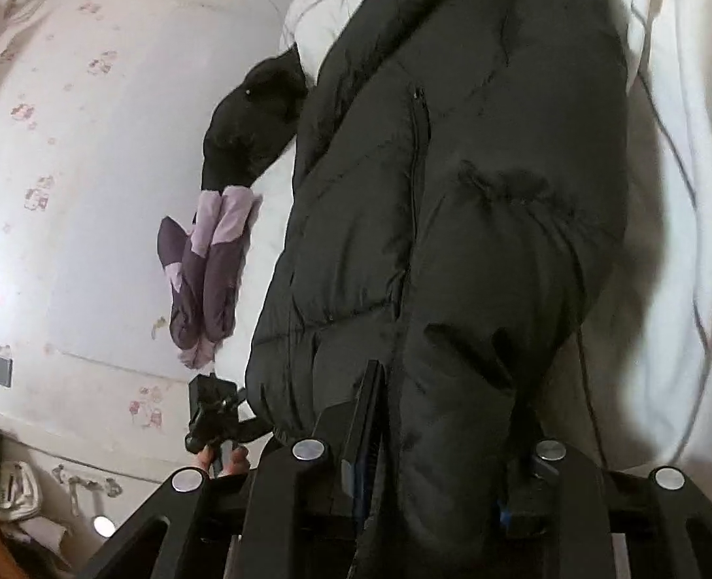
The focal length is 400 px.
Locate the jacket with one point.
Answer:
[455, 160]

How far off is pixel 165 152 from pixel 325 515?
1348 mm

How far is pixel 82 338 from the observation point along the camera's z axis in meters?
0.978

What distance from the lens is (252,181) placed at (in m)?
0.901

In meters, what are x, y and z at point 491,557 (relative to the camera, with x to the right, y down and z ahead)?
(0.026, 0.058, 0.069)

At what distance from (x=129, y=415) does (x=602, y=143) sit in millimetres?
1240

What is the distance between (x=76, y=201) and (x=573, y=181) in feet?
4.390

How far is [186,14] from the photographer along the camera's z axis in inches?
48.34

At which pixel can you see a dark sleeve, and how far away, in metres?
(255,121), 0.785 metres

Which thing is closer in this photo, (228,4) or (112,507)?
(112,507)

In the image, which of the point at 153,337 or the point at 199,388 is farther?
the point at 153,337

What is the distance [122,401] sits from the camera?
100.2cm

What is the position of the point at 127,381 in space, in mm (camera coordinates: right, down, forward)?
(-670, 267, 1018)

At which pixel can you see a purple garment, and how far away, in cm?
(206, 271), 75.4 cm

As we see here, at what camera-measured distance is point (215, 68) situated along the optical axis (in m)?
1.271

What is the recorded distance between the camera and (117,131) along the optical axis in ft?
3.602

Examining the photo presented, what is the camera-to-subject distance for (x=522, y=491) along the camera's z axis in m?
0.069

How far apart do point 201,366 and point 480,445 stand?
89.0 centimetres

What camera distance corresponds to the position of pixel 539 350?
94mm

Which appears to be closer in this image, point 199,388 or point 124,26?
point 199,388
